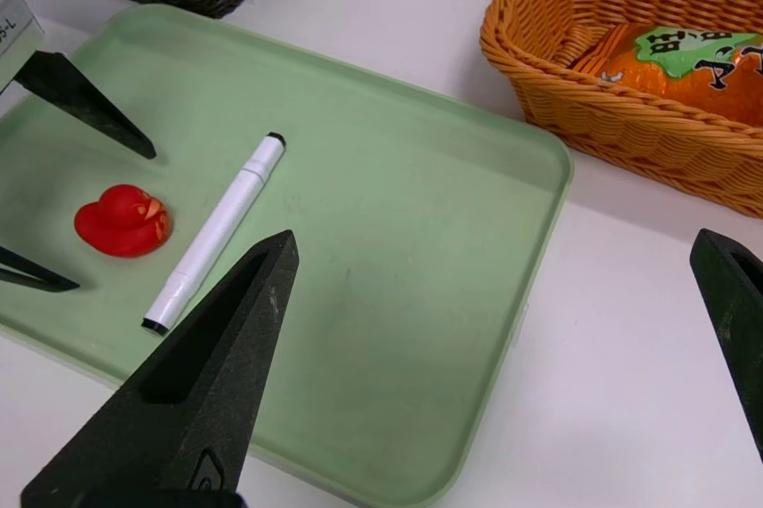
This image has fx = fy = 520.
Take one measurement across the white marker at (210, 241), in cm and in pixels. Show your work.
Actual size ≈ 15.0 cm
Edge pixels: (152, 331), (280, 135)
Size in the image = √((280 - 152)² + (331 - 135)²) = 234 px
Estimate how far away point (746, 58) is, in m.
0.311
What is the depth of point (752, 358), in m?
0.091
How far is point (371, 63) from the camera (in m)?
0.411
